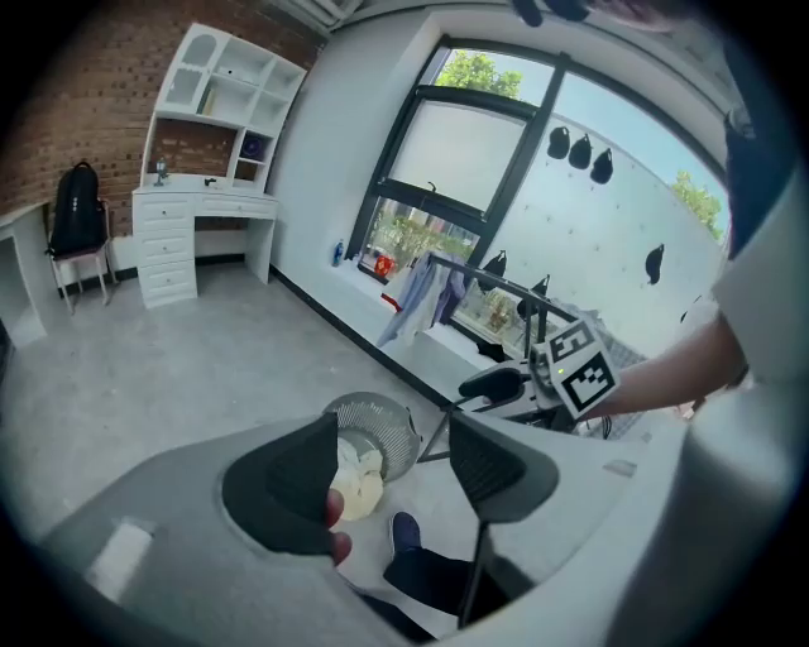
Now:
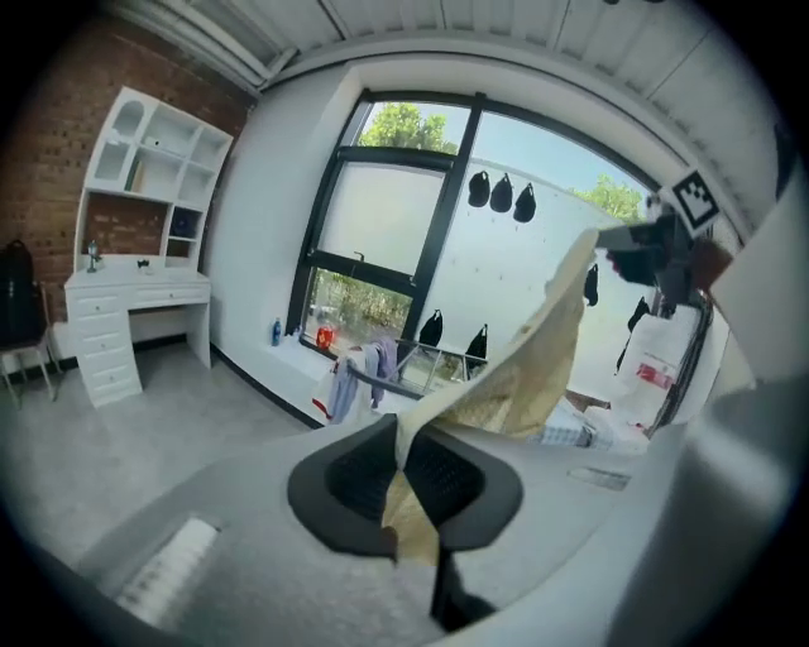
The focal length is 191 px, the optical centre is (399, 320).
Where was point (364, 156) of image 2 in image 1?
[444, 95]
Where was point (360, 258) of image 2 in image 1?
[432, 189]
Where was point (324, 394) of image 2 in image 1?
[397, 288]
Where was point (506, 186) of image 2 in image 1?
[586, 145]
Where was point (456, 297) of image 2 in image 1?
[524, 242]
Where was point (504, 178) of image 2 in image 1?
[585, 138]
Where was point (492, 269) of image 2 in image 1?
[563, 222]
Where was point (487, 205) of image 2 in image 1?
[565, 159]
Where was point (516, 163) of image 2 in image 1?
[596, 127]
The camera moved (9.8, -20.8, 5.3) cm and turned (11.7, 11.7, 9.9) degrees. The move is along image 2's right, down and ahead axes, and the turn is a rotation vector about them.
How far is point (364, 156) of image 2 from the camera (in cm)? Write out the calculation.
In image 1: (444, 95)
Lens distortion: too large to triangulate
Depth by eye ~ 109.1 cm
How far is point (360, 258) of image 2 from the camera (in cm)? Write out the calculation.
In image 1: (432, 189)
Lens distortion: too large to triangulate
Depth by eye ~ 123.4 cm
